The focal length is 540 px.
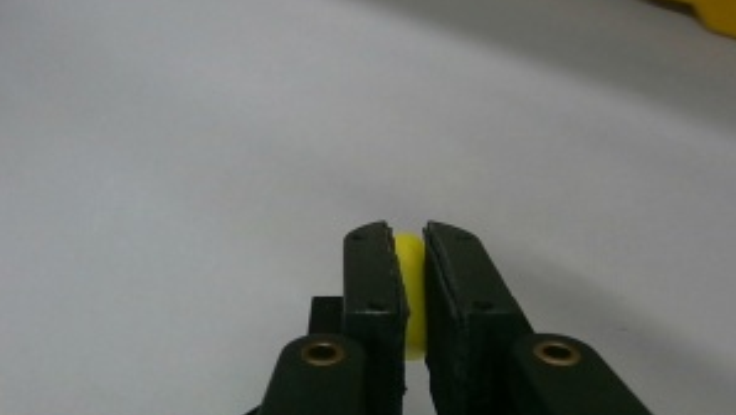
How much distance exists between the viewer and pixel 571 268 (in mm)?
149

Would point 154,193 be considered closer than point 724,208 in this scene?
No

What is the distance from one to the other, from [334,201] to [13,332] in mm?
101

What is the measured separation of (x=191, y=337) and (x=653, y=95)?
0.166 metres

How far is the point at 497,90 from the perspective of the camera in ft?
0.625

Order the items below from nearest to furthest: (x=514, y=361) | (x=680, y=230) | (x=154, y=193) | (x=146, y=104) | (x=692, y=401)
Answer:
1. (x=514, y=361)
2. (x=692, y=401)
3. (x=680, y=230)
4. (x=154, y=193)
5. (x=146, y=104)

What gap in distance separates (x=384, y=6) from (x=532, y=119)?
0.083 m

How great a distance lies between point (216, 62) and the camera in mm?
213

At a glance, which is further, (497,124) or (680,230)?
(497,124)

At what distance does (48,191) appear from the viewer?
0.597 feet

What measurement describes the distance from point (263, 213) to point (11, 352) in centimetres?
8.1

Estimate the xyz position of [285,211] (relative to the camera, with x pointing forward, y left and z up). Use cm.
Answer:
(16.8, 2.6, -0.1)

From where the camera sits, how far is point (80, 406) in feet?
0.450

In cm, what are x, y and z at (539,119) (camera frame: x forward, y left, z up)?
(18.1, -5.7, 2.9)

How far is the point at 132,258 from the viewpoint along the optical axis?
0.535 feet

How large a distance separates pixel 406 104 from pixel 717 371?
0.396ft

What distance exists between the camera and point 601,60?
19.5cm

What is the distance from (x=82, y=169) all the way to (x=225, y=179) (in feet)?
0.175

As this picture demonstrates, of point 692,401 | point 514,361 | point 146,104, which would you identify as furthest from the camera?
point 146,104

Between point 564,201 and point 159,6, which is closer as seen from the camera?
point 564,201

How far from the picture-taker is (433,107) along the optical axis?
18.8 cm

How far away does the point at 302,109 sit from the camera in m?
0.194

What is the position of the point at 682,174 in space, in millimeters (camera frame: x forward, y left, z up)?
(163, -95, 10)
